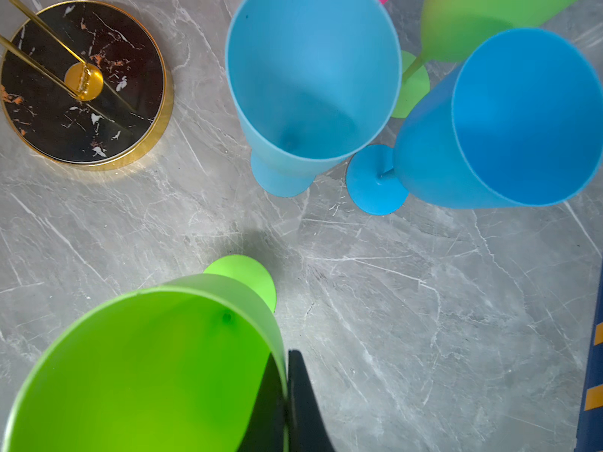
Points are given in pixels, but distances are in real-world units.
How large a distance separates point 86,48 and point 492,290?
0.498 meters

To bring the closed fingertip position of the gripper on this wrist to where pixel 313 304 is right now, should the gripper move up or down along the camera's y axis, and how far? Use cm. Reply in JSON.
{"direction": "down", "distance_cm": 3.2}

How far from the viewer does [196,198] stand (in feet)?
0.864

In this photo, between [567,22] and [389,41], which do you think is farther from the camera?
[567,22]

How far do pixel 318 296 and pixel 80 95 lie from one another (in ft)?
0.996

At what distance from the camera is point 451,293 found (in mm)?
305

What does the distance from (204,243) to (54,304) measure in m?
0.159

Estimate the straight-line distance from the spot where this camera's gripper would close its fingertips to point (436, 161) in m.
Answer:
0.122

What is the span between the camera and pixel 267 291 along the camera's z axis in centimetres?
23.5

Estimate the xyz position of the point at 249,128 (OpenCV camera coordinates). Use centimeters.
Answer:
(-2.4, -4.1, 11.1)

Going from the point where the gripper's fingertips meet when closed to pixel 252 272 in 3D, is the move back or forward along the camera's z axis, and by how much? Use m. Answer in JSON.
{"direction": "forward", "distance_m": 0.138}

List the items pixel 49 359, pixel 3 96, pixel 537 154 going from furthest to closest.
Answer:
pixel 3 96
pixel 537 154
pixel 49 359

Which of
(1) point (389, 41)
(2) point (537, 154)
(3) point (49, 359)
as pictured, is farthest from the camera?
(2) point (537, 154)

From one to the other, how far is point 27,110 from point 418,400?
490 millimetres

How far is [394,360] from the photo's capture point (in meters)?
0.294

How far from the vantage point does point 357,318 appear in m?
0.288

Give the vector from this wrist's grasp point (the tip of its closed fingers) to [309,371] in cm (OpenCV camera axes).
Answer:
(1.5, 9.9, 18.4)

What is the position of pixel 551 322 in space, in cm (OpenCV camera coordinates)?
(29.3, 10.6, 32.3)

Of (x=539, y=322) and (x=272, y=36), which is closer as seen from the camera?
(x=272, y=36)

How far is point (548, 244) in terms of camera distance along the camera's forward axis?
1.064 ft

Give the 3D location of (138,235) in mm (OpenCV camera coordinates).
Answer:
(-171, 10, 254)

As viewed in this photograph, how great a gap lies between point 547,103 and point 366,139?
12.0 centimetres

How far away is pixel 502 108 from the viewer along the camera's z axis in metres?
0.175

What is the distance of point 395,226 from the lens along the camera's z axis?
0.296 meters

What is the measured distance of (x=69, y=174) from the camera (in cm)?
24.5

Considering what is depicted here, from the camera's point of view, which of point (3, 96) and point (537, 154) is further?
point (3, 96)

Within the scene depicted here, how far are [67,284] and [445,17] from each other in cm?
39.3
